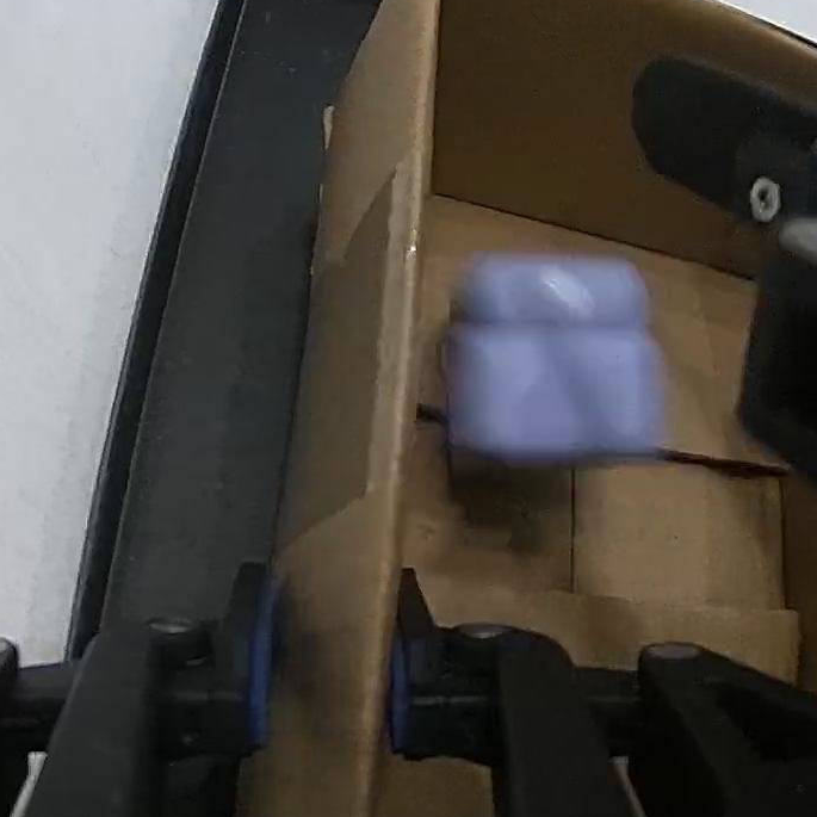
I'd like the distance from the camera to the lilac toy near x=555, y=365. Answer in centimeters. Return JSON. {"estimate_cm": 18.2}
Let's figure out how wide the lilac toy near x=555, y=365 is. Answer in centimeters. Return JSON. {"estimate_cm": 4.7}
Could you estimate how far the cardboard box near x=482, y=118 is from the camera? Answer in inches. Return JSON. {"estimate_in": 8.6}
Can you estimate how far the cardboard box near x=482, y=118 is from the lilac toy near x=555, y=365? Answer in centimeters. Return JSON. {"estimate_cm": 7.5}
